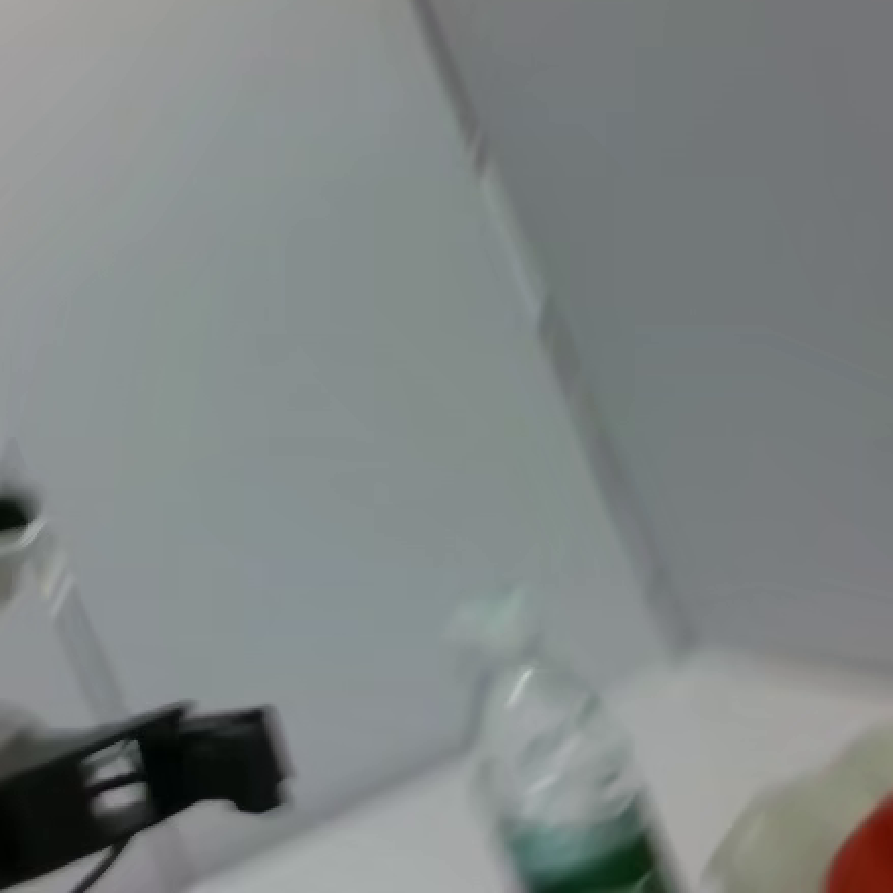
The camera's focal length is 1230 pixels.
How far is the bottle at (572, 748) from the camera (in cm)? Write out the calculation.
Physical size ≈ 5.9 cm
Opposite edges: (479, 780), (623, 731)
Apparent size = √((623 - 479)² + (780 - 731)²) = 152 px
Depth = focal length · physical size / apparent size = 1230 · 5.9 / 152 = 47.7 cm
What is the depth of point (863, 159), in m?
0.617
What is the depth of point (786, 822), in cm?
49.9
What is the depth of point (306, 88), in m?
0.899
